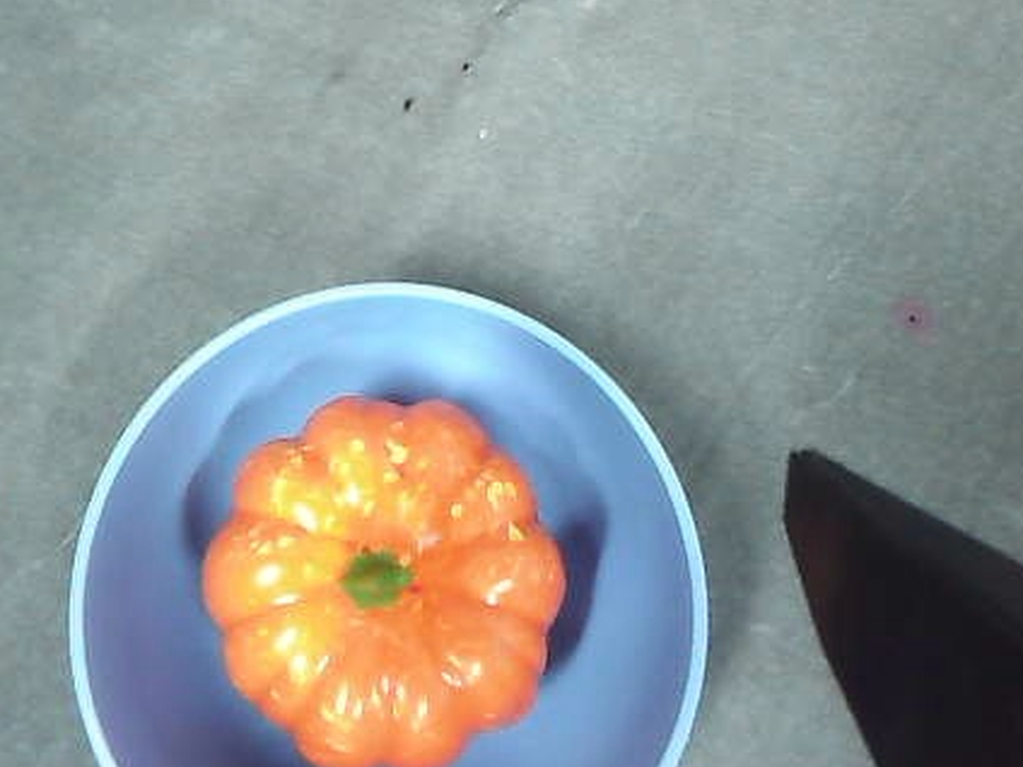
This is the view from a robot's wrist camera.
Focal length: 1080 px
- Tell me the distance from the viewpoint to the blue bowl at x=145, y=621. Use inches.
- About 10.1 in
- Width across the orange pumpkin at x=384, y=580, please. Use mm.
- About 77 mm
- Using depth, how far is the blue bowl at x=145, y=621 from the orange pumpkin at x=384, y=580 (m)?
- About 0.065 m
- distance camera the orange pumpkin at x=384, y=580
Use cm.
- About 22.8 cm
